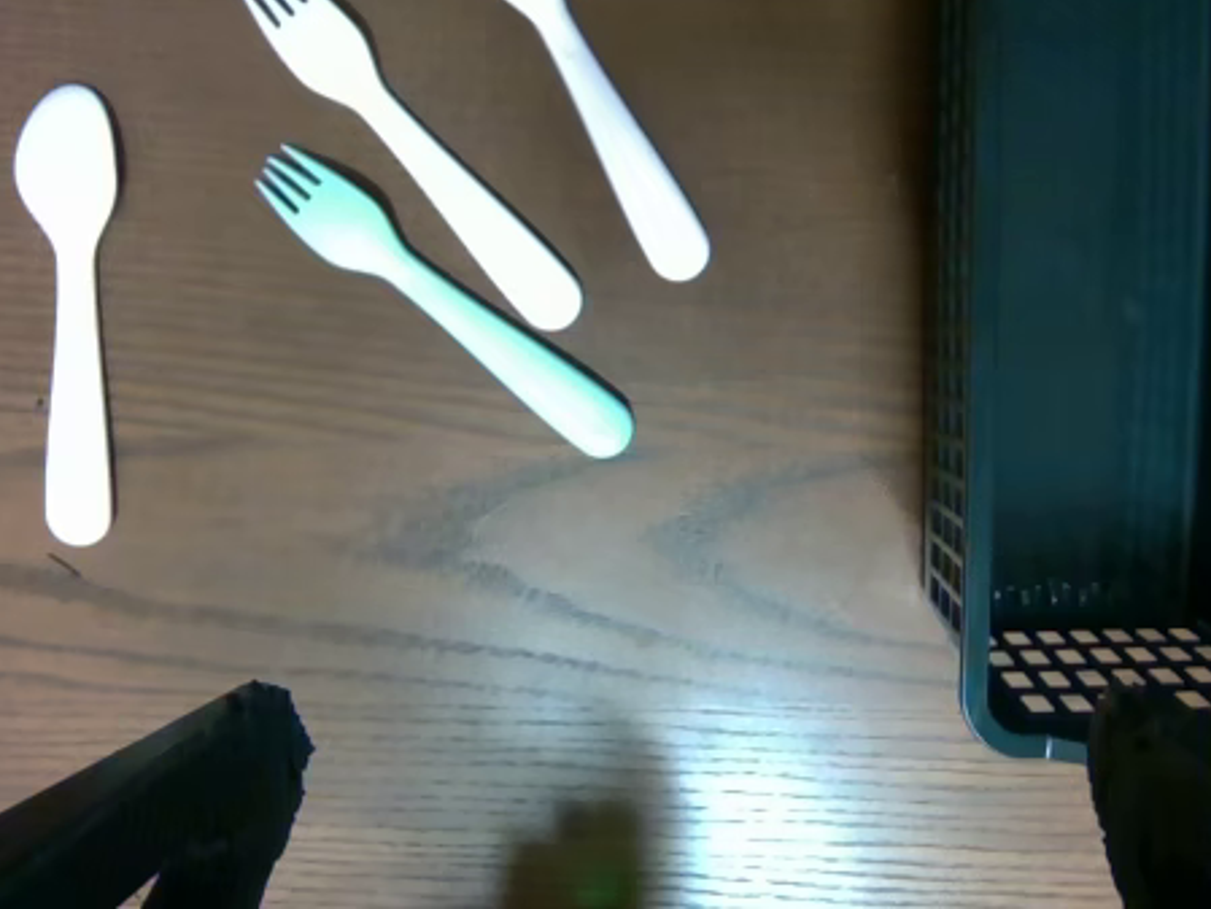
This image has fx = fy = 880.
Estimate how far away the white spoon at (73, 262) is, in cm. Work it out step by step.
Physical span: about 15.6 cm
Opposite edges: (58, 91), (99, 537)
Span in pixels = sqrt((99 - 58)^2 + (537 - 91)^2) = 448 px
Depth = focal length * physical span / span in pixels = 880 * 15.6 / 448 = 30.6 cm
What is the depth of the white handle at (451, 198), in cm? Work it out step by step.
Physical span: about 10.5 cm
Opposite edges: (358, 105), (574, 320)
Span in pixels = sqrt((574 - 358)^2 + (320 - 105)^2) = 305 px
Depth = focal length * physical span / span in pixels = 880 * 10.5 / 305 = 30.3 cm
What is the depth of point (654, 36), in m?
0.306
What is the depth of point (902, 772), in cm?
33.3
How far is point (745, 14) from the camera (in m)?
0.306
